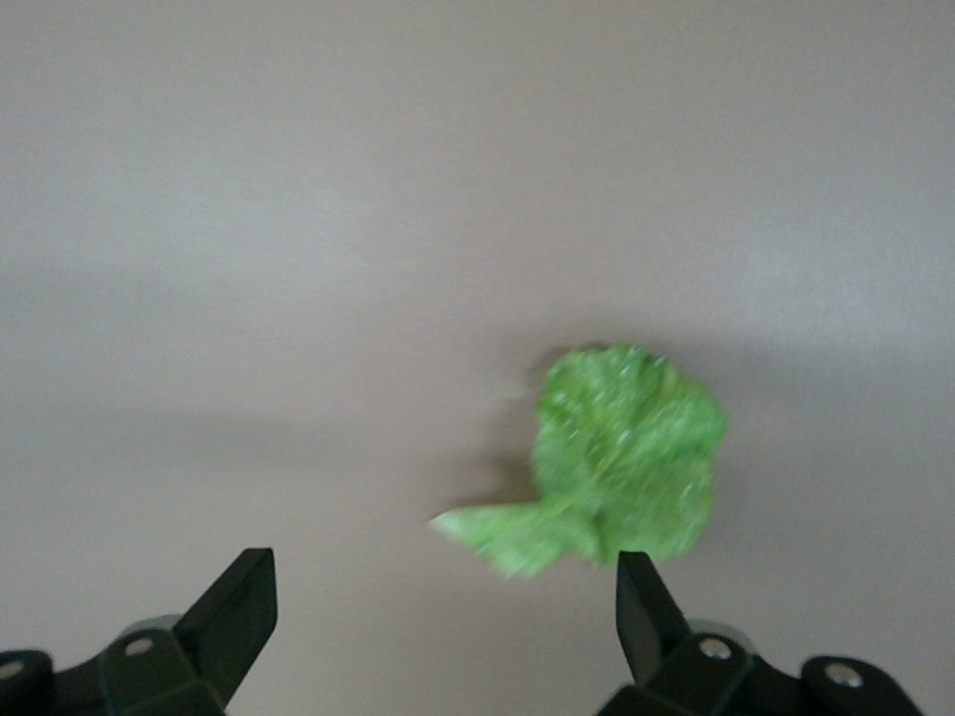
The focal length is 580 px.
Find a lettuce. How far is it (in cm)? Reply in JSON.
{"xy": [620, 455], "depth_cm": 31.8}
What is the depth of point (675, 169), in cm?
31.3
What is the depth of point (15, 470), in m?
0.331
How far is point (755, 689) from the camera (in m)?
0.098
